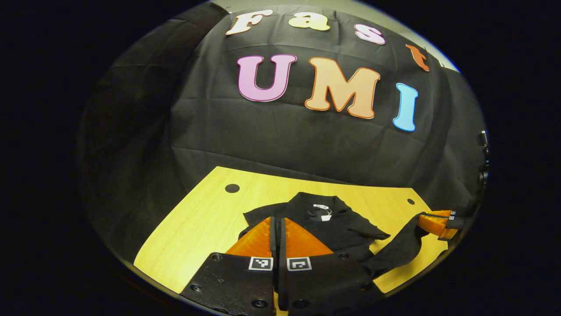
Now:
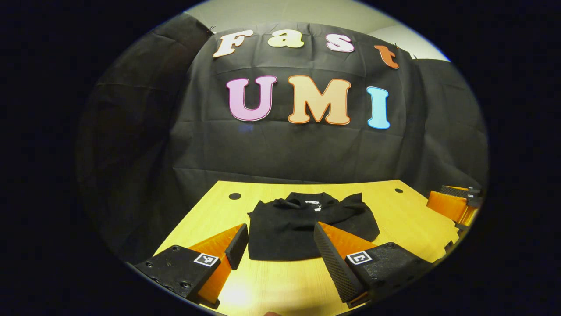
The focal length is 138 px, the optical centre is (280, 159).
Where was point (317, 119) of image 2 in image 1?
[338, 108]
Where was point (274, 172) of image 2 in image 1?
[280, 162]
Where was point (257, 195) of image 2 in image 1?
[258, 190]
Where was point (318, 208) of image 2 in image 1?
[326, 215]
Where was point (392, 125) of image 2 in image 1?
[418, 129]
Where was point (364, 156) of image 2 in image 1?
[382, 157]
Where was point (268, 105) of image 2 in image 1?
[283, 85]
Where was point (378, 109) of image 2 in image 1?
[406, 109]
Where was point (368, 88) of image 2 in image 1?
[398, 84]
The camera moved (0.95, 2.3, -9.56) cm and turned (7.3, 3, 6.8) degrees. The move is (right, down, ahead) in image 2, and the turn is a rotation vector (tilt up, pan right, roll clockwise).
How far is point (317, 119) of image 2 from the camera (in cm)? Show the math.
In image 1: (338, 108)
Lens distortion: too large to triangulate
Estimated depth ~ 69.3 cm
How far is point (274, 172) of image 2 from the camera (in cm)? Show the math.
In image 1: (280, 162)
Lens distortion: small
With the camera's turn undone = (280, 162) rotated by (-7.3, -3, -6.8) degrees = (274, 180)
Disparity in y = 180 - 172 = 8 px, too small to triangulate
Estimated depth ~ 80.2 cm
